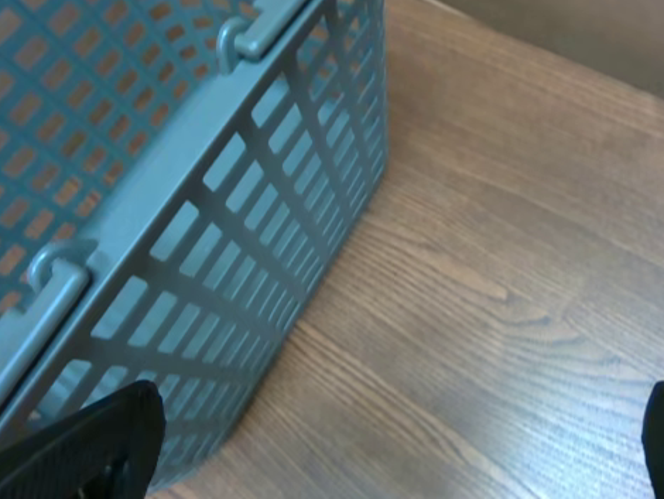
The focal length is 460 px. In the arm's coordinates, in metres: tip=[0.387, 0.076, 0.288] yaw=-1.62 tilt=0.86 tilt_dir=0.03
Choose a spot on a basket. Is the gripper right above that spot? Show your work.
Basket: at (154, 202)
Spot straight below the gripper: (426, 433)
Offset right in the image ~ -0.082 m
Offset up in the image ~ 0.066 m
Image right, in the arm's axes = (cos(yaw), sin(yaw)) = (cos(-1.62), sin(-1.62)) = (-0.049, -0.999)
Image up, in the arm's axes = (-sin(yaw), cos(yaw)) = (0.999, -0.049)
Move = offset right * image right + offset up * image up = -0.082 * (-0.049, -0.999) + 0.066 * (0.999, -0.049) = (0.070, 0.079) m
Goal = tip + move = (0.387, 0.076) + (0.070, 0.079) = (0.457, 0.155) m
Distance to move = sqrt(0.070**2 + 0.079**2) = 0.106 m
Lined up (within 0.02 m)? 0.106 >= 0.02, so no
